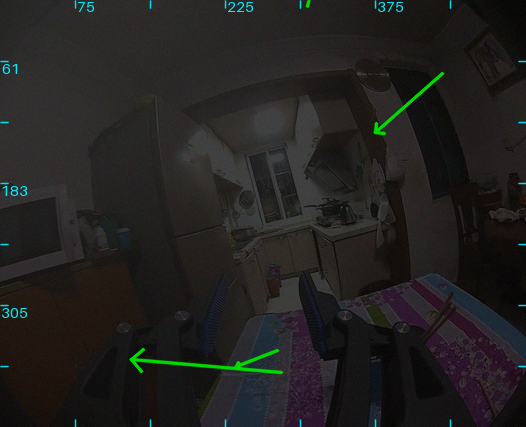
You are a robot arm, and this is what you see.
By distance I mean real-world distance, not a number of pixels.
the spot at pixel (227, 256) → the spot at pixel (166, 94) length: 1.5 m
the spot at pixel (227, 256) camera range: 1.2 m
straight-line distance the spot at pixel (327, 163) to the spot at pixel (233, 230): 1.7 m
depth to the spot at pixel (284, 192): 3.7 m
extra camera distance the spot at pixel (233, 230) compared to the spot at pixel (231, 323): 2.1 m
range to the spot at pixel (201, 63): 1.3 m
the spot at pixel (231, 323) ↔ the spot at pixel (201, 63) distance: 2.1 m
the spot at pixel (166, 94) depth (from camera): 1.4 m
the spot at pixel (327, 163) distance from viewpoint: 2.2 m
